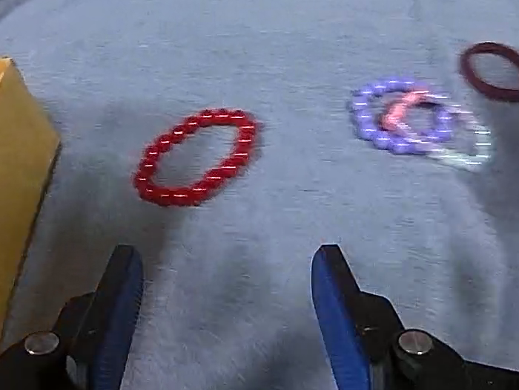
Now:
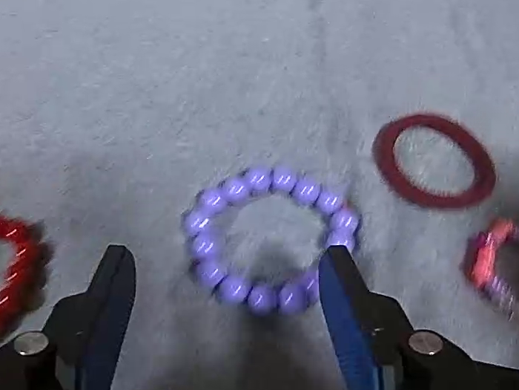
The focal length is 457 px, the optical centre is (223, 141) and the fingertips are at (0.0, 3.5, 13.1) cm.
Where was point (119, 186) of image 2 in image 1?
[298, 89]
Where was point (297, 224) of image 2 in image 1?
[419, 107]
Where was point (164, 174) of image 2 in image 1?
[326, 81]
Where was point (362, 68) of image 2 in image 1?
[448, 18]
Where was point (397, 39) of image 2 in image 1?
out of view
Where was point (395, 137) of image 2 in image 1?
[472, 58]
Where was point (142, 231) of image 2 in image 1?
[321, 112]
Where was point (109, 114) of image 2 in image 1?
[276, 50]
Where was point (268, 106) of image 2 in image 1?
[386, 42]
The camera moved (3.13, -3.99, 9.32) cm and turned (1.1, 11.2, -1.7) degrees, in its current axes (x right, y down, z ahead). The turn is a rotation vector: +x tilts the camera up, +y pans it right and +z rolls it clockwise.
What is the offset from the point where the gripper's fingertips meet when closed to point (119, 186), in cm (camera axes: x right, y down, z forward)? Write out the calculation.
Same point in image 1: (298, 89)
Lens distortion: small
Corrected for the turn = (298, 89) rotated by (-1.1, -11.2, 1.7) degrees = (209, 99)
Parallax in x = 209 - 119 = 90 px
Pixels from centre = 209 - 223 = -14 px
Depth = (focal length * move right - pixels from centre * move ahead) / parallax = (457 * 3.13 - (-14) * 9.32) / 90 = (1430.41 - (-130.48)) / 90 = 1560.89 / 90 = 17.3 cm
Right of the camera = (x - centre x) * depth / focal length = (119 - 223) * 17.3 / 457 = -3.9 cm
Down from the camera = (y - centre y) * depth / focal length = (186 - 141) * 17.3 / 457 = 1.7 cm
From the fingertips = (right, down, depth) - fingertips = (-3.9, 1.7, 17.3) - (0.0, 3.5, 13.1) = (-3.9, -1.8, 4.2) cm
Between the fingers? no
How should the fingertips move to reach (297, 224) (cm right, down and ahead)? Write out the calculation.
Same point in image 1: (419, 107)
Lens distortion: noticeable, but triangulation still works here
Corrected for the turn = (419, 107) rotated by (-1.1, -11.2, 1.7) degrees = (321, 122)
Parallax in y = 122 - 224 = -102 px
Pixels from centre = 122 - 141 = -19 px
Depth = (focal length * move down - pixels from centre * move ahead) / parallax = (457 * (-3.99) - (-19) * 9.32) / (-102) = (-1823.43 - (-177.08)) / (-102) = -1646.35 / (-102) = 16.1 cm
Right of the camera = (x - centre x) * depth / focal length = (297 - 223) * 16.1 / 457 = 2.6 cm
Down from the camera = (y - centre y) * depth / focal length = (224 - 141) * 16.1 / 457 = 2.9 cm
From the fingertips = (right, down, depth) - fingertips = (2.6, 2.9, 16.1) - (0.0, 3.5, 13.1) = (2.6, -0.6, 3.0) cm
Between the fingers? no
